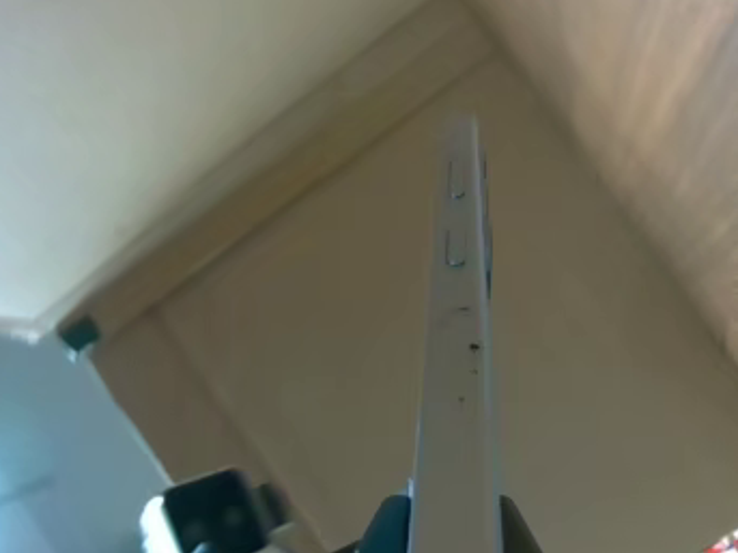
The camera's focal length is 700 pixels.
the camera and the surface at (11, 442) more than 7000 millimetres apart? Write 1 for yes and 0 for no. 0
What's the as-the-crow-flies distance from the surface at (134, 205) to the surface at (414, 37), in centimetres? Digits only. 43.3
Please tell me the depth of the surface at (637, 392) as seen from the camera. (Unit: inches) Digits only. 32.2
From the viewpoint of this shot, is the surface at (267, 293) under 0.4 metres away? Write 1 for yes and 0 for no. 0
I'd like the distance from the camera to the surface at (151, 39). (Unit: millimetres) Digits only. 709
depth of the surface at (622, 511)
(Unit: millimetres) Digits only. 806
